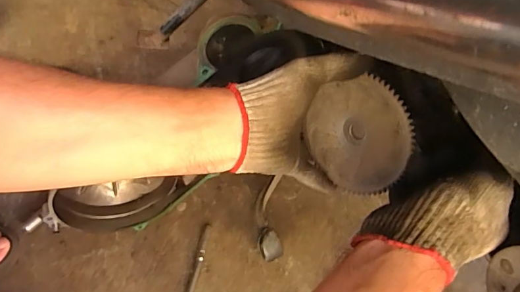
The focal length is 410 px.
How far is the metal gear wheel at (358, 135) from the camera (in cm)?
36.9
